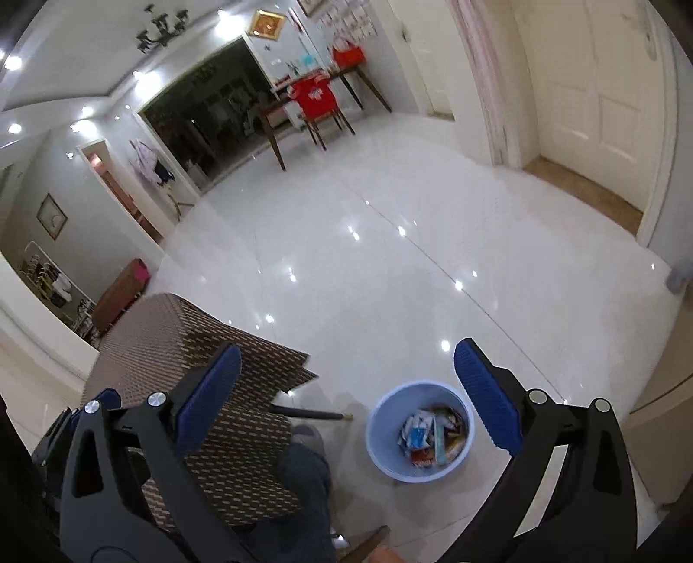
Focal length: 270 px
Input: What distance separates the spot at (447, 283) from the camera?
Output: Close to 40.1 inches.
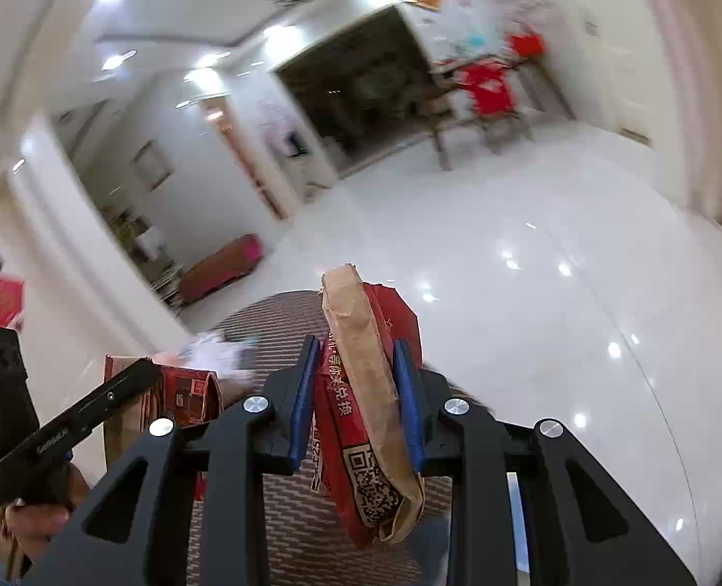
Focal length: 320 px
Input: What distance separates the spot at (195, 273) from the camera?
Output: Close to 135.1 inches.
